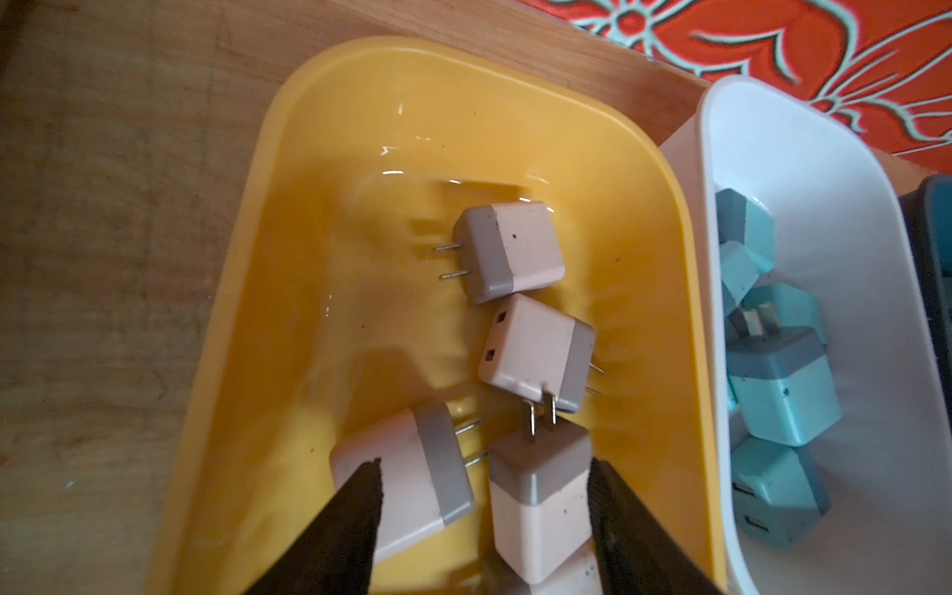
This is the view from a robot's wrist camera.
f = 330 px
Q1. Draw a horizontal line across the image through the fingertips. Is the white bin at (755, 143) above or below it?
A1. above

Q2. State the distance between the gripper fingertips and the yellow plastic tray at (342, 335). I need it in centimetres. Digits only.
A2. 8.7

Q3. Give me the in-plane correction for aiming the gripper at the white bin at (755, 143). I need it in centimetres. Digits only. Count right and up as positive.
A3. (18.0, 6.8)

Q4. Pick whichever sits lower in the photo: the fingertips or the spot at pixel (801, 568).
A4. the spot at pixel (801, 568)

